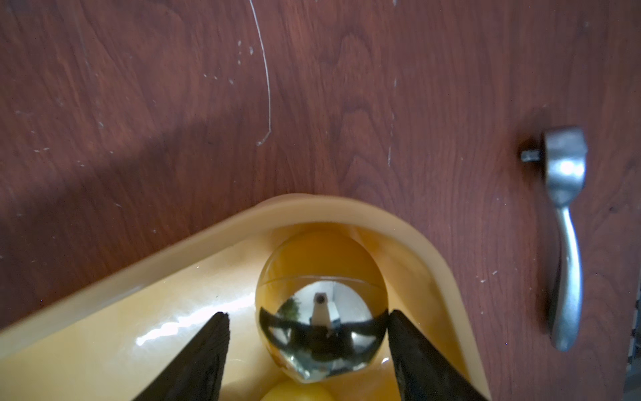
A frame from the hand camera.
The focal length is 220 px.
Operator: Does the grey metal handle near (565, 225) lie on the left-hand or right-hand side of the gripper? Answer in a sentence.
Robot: With respect to the fingers, the grey metal handle near (565, 225) is located on the right.
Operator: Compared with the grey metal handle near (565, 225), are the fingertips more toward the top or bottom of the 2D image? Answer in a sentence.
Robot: The fingertips are nearer the bottom of the 2D image than the grey metal handle near (565, 225).
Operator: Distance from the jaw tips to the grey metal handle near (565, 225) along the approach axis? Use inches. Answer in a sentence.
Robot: Along where the gripper points, the separation between its tips and the grey metal handle near (565, 225) is 1.9 in.
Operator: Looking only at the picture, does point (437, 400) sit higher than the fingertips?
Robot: No.
